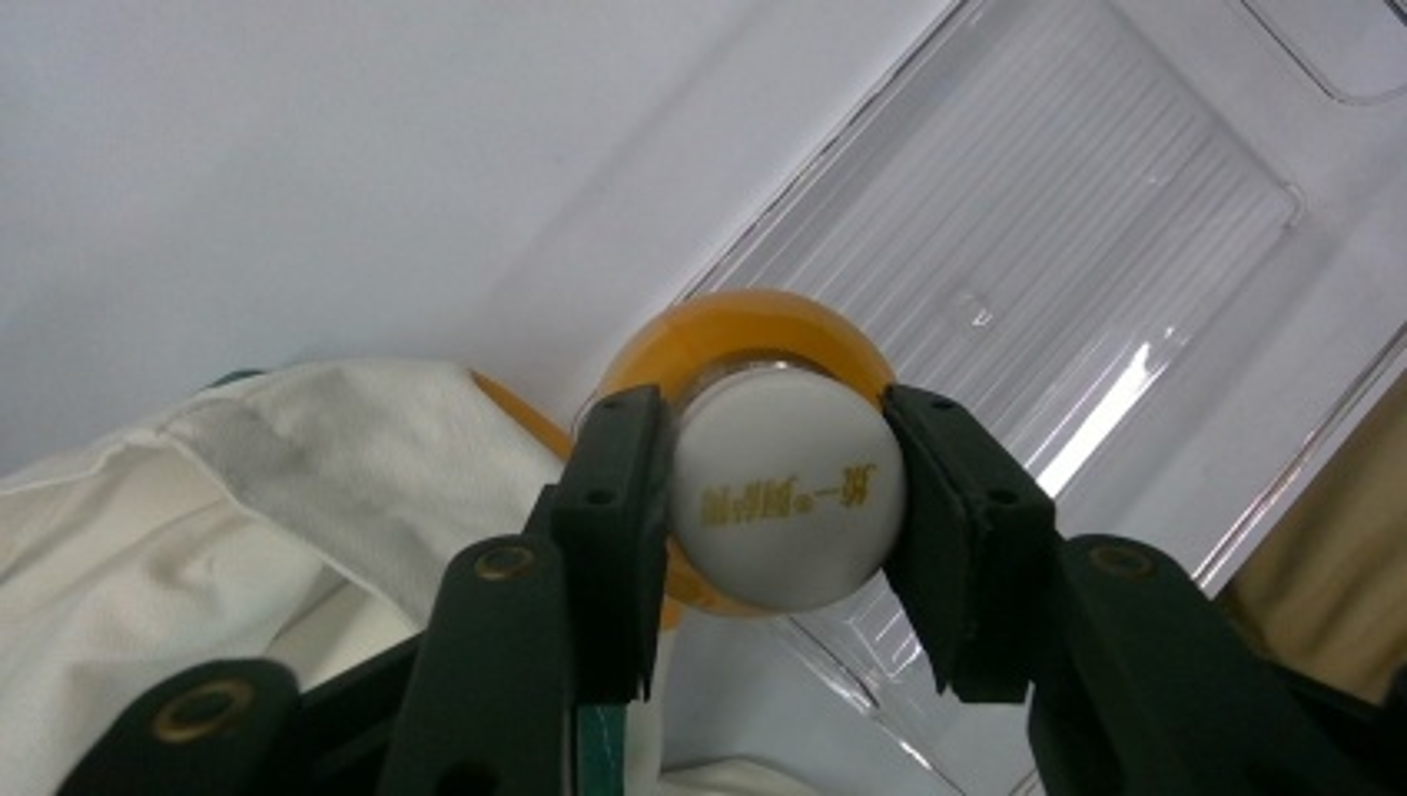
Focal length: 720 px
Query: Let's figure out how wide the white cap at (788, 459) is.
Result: approximately 2.9 cm
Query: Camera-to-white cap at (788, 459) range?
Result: approximately 8.8 cm
